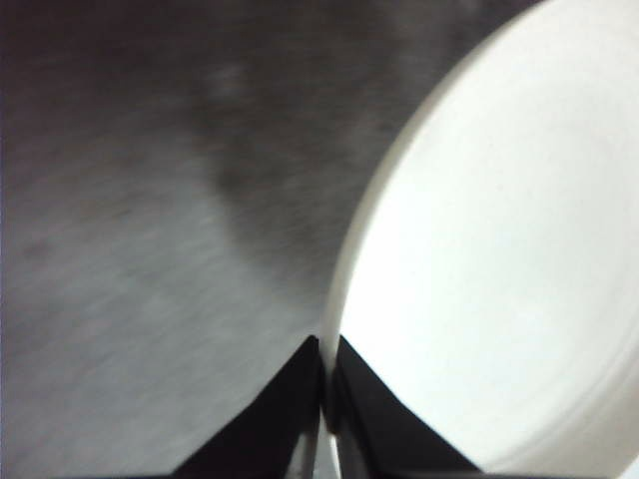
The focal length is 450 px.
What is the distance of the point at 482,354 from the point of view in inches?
7.31

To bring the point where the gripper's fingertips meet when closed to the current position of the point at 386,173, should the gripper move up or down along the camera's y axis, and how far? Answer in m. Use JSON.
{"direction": "up", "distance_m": 0.046}

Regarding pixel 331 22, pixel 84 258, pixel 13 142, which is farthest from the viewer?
pixel 331 22

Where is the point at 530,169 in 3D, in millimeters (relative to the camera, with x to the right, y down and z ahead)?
(74, -26, 166)

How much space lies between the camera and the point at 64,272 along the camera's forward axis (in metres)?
0.163

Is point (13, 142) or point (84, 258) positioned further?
point (84, 258)

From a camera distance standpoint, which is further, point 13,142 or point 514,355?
point 514,355

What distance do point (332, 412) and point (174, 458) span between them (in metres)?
0.134

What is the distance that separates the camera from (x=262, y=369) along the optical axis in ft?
0.716

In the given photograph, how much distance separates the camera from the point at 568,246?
0.193 m

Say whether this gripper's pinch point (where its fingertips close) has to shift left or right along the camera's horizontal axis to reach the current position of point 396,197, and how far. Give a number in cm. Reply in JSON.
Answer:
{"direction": "right", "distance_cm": 2.0}

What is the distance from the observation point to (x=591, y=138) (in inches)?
6.86

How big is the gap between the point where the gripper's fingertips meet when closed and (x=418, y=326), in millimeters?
50

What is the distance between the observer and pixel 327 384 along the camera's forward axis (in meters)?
0.104

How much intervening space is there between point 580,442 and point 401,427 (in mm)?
185

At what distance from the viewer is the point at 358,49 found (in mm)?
197

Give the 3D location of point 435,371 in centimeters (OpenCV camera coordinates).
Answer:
(4.1, 5.0, 17.3)

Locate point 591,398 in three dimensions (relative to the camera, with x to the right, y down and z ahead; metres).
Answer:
(0.129, 0.078, 0.222)

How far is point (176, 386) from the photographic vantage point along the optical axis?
0.198 metres

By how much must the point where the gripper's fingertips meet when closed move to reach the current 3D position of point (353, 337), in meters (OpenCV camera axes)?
(0.007, 0.001, 0.018)

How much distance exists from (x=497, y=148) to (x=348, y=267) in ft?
0.259

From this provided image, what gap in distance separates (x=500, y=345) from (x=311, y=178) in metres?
0.108

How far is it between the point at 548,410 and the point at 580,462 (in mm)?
25

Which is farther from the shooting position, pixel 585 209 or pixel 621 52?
pixel 585 209

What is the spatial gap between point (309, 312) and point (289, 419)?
142 millimetres

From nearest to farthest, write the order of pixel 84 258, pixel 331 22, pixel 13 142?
pixel 13 142, pixel 84 258, pixel 331 22

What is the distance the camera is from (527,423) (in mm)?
214
